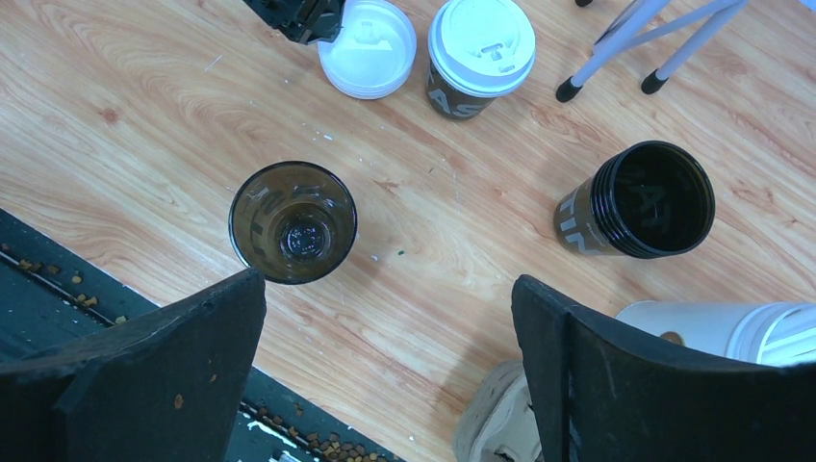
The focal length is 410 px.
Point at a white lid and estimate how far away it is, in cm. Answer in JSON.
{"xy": [367, 62], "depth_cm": 38.9}
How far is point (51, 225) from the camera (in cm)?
35.3
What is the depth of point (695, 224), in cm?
32.2
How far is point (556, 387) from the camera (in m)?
0.103
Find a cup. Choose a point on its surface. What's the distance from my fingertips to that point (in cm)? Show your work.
Where the fingertips would meet: at (387, 278), depth ~ 14.9 cm
Cup: at (480, 34), depth ~ 33.0 cm
Ahead = object depth - fingertip depth = 33.0 - 14.9 = 18.1 cm
Right of the fingertips ~ 6.8 cm
Down from the fingertips ~ -17.4 cm
Straight-line distance = sqrt(ahead**2 + right**2 + down**2) = sqrt(18.1**2 + 6.8**2 + (-17.4)**2) = 26.0 cm
